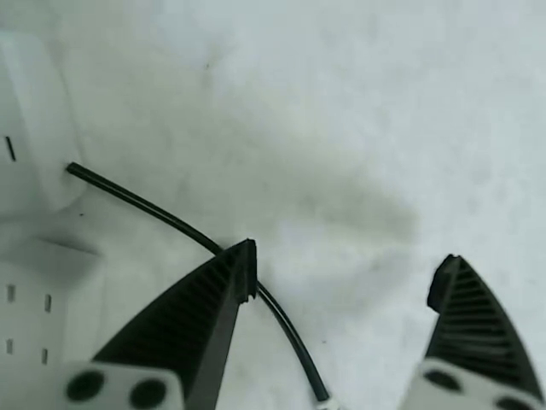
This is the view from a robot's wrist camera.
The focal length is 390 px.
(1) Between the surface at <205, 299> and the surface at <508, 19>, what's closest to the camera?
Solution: surface at <205, 299>
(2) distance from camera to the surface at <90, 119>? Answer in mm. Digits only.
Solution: 148
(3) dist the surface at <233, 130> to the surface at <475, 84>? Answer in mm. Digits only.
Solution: 89
